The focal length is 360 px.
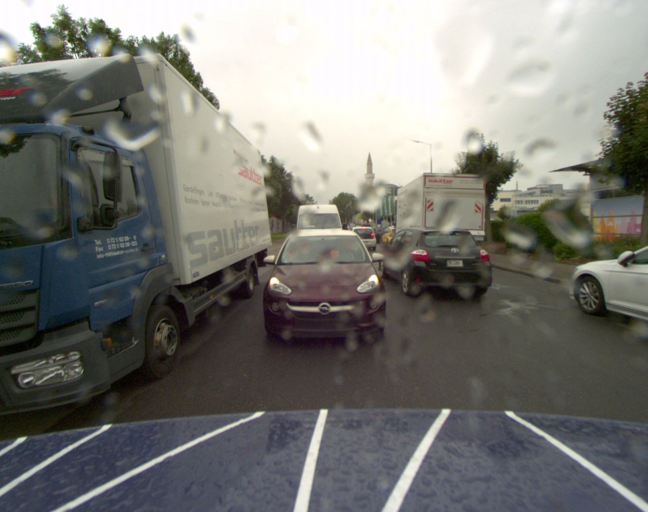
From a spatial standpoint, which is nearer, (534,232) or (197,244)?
(197,244)

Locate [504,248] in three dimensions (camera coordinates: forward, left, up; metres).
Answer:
(21.98, -11.03, 0.50)

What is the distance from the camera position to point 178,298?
422 centimetres

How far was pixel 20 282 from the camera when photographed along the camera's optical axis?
250 cm

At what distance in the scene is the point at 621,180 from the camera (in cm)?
1271

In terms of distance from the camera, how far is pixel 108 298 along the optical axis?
3.11 meters

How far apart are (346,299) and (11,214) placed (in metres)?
3.94

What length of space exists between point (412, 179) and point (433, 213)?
1647 mm

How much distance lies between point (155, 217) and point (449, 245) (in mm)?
6324

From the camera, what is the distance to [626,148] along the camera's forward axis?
12.1 meters

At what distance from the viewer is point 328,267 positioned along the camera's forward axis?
21.4ft

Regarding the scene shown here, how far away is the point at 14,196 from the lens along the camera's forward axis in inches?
155

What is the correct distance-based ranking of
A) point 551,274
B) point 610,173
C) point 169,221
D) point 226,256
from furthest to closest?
1. point 610,173
2. point 551,274
3. point 226,256
4. point 169,221

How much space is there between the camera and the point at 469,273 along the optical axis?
691cm

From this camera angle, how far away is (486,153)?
76.3ft

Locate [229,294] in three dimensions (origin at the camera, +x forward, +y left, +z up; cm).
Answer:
(641, 165, -65)

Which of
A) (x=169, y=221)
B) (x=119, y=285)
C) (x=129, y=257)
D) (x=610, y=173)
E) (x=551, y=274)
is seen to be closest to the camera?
(x=119, y=285)

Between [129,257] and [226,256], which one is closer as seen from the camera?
[129,257]

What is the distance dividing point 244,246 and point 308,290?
2865mm

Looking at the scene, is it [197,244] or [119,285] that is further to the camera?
[197,244]

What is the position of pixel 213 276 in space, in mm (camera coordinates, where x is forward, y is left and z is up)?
(5302, 1597, -289)

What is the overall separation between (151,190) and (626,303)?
21.9ft

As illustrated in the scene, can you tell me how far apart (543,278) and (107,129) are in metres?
11.8
